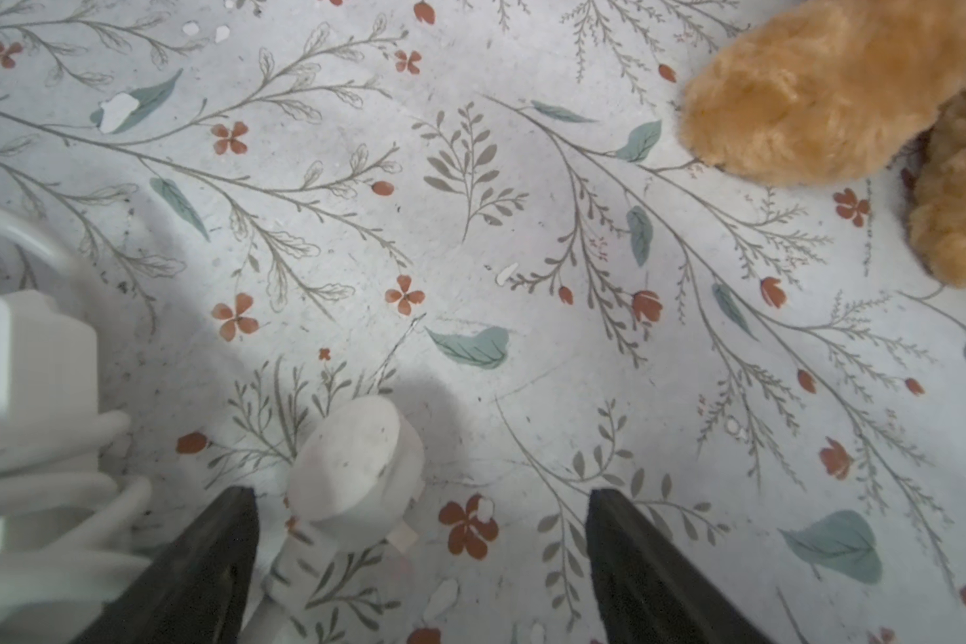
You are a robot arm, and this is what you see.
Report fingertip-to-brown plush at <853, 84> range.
182 mm
